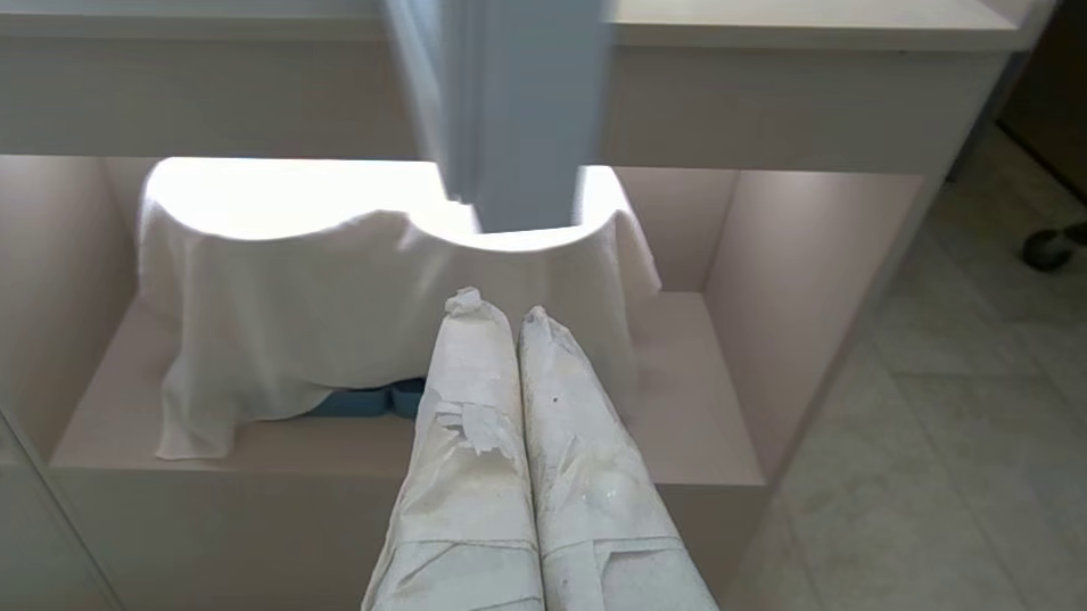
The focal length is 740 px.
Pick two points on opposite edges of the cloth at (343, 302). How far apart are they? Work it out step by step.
True span ~ 58.5 cm
Edge pixels: (154, 309), (657, 291)
Apparent span = sqrt((657 - 154)**2 + (309 - 291)**2) = 503 px
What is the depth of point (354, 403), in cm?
86.6
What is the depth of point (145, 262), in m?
0.829
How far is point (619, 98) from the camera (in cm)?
50.6
